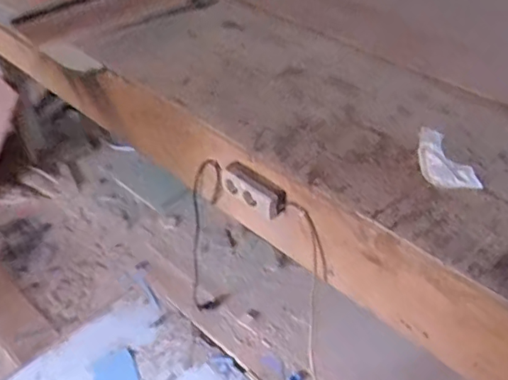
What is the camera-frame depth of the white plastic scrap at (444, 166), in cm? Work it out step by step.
Opposite edges: (421, 126), (478, 190)
Real size across the view ≈ 15.7 cm
Size in the image = sqrt((478 - 421)^2 + (190 - 126)^2) = 86 px
Focal length ≈ 520 px
Depth = focal length * real size / size in the image = 520 * 15.7 / 86 = 94.9 cm
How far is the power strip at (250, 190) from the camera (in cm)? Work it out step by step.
Opposite edges: (223, 169), (283, 211)
Real size across the view ≈ 14.7 cm
Size in the image = sqrt((283 - 223)^2 + (211 - 169)^2) = 73 px
Depth = focal length * real size / size in the image = 520 * 14.7 / 73 = 104.7 cm
